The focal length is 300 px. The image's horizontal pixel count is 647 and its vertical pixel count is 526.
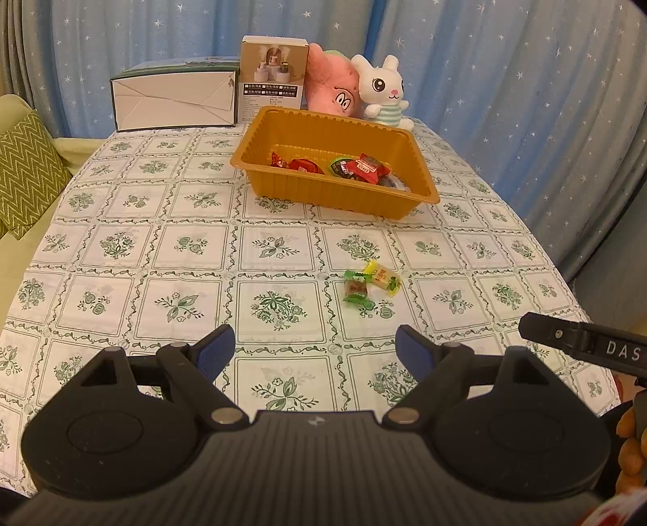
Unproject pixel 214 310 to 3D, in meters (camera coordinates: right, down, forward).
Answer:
(-0.097, 0.053, 0.275)

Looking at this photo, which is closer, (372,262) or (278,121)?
(372,262)

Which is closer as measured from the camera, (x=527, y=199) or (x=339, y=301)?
(x=339, y=301)

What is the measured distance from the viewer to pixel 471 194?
0.506 metres

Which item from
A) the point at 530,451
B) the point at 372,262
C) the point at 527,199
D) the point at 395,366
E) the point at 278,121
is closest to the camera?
the point at 530,451

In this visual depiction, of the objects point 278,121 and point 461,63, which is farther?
point 461,63

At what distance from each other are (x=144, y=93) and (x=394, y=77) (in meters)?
0.513

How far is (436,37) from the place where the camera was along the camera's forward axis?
0.601 meters

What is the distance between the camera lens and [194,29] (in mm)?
650

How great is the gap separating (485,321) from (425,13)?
0.746 m

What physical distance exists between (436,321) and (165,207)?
362mm

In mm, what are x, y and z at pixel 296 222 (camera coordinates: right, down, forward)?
(-25, -42, 381)

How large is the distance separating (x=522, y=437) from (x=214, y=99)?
625 millimetres

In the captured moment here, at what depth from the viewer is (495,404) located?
0.057m

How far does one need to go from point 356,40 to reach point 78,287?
78.4cm

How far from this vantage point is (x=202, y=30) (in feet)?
2.159

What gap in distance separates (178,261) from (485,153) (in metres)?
0.962

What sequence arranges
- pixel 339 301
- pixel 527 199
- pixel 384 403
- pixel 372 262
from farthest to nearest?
pixel 527 199
pixel 372 262
pixel 339 301
pixel 384 403

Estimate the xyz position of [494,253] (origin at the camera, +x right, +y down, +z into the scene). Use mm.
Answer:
(272, -4, 401)

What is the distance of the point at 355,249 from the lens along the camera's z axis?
0.361m

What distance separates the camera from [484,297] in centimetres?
33.6

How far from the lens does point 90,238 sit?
1.000 feet

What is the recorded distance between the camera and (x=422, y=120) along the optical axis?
82.2cm
